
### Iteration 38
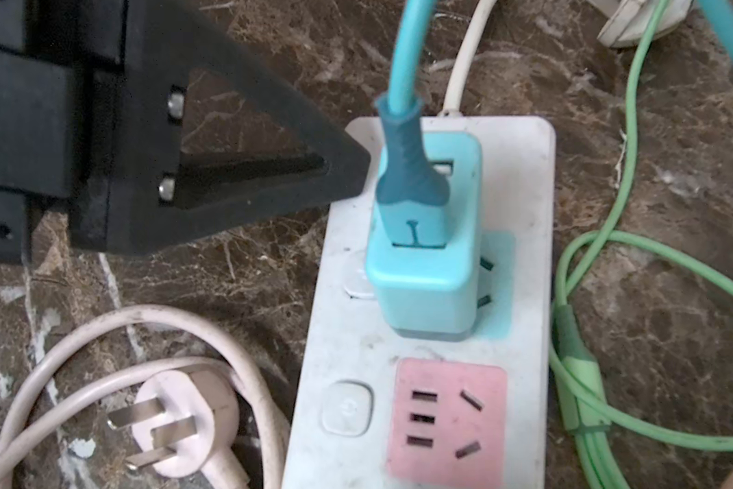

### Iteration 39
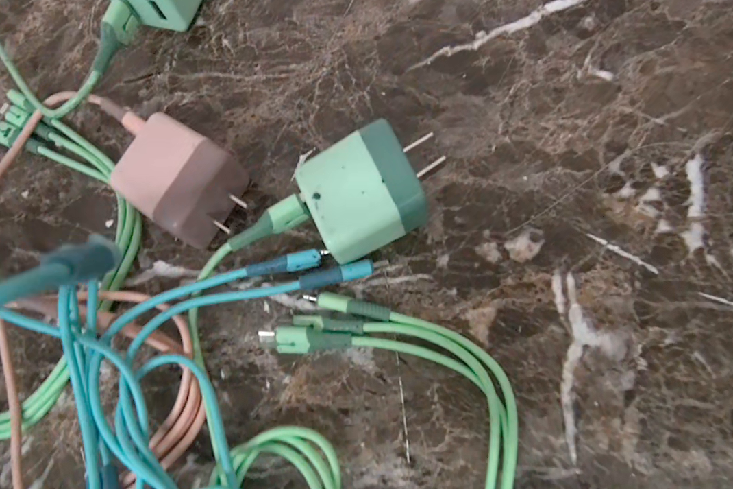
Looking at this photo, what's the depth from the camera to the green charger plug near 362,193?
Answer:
18.3cm
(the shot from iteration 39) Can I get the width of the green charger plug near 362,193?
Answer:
4.4cm
